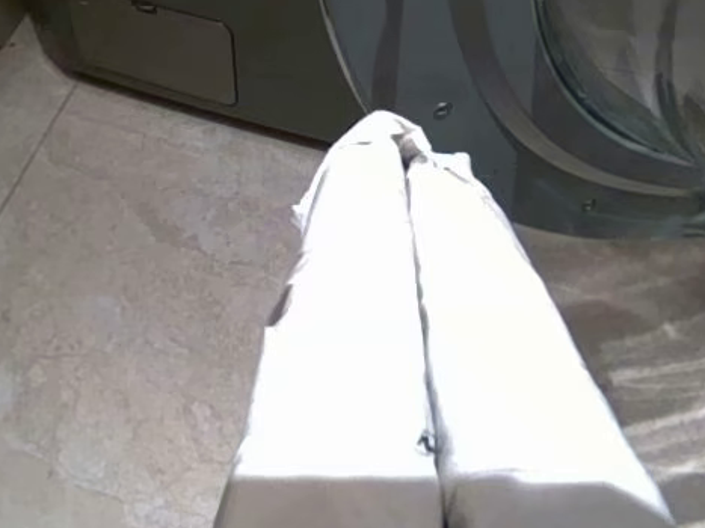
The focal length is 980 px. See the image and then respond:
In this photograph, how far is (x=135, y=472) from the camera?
0.819 meters

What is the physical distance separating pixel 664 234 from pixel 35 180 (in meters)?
0.639

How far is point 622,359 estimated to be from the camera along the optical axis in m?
0.887

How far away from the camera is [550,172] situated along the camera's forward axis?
1.519 feet

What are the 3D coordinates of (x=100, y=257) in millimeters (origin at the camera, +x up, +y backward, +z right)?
(7, -917, -238)

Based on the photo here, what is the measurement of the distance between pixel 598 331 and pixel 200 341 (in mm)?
357

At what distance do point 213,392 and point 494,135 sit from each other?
0.491 metres

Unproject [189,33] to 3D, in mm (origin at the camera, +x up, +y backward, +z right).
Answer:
(209, -880, -149)

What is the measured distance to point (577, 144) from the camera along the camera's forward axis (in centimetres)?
44.1

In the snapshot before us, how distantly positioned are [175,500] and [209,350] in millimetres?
135

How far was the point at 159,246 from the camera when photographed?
0.925 m

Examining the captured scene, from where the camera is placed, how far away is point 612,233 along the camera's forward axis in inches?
20.83

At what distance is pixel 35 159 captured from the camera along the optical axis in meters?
0.968

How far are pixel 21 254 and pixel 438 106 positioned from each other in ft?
2.029

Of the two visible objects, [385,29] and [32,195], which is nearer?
[385,29]

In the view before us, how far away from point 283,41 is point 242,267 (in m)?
0.212

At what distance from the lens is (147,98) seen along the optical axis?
3.311 ft

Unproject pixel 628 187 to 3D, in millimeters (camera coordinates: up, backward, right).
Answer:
(37, -481, 132)

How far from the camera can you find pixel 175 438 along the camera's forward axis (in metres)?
0.836

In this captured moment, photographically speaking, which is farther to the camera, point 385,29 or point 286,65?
point 286,65
